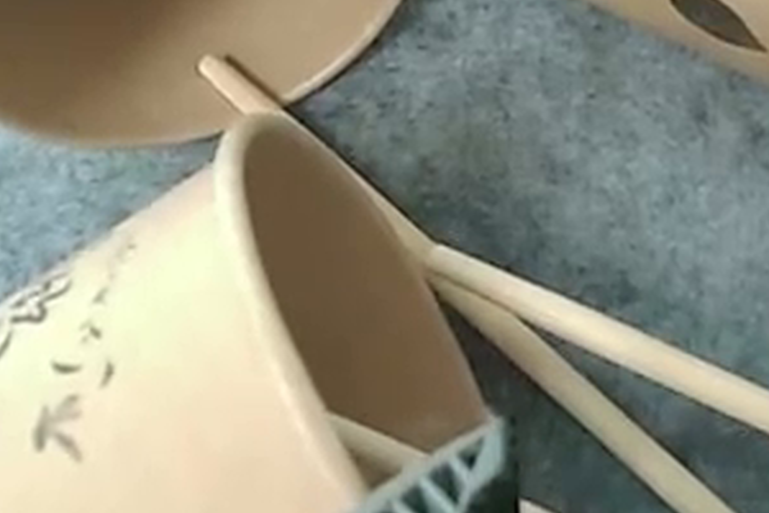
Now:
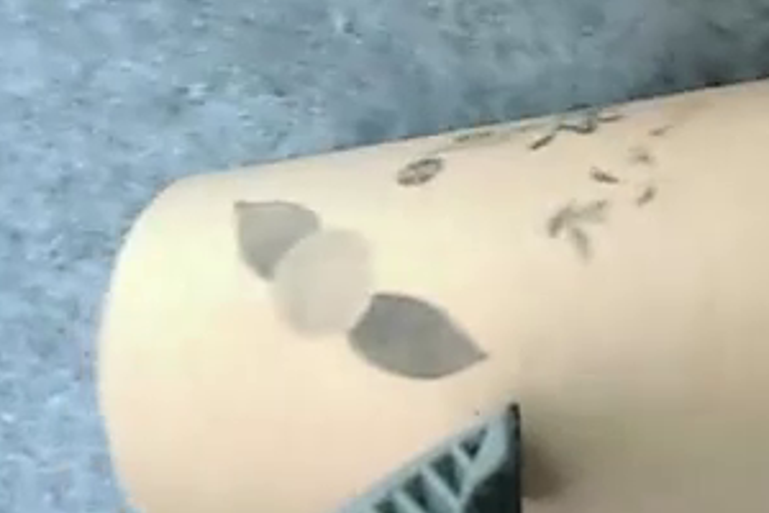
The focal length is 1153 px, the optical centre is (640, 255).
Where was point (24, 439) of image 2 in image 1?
out of view
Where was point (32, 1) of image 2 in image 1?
out of view
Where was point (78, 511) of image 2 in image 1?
out of view
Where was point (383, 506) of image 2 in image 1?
on the gripper
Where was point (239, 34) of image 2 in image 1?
out of view
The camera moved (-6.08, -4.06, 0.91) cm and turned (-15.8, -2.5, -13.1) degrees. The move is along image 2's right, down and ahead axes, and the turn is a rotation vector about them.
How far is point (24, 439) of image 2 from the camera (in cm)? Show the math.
In image 1: out of view, so can't triangulate
Depth by eye ≈ 18.4 cm
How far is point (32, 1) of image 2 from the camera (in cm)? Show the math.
In image 1: out of view, so can't triangulate
Depth by eye ≈ 18.3 cm
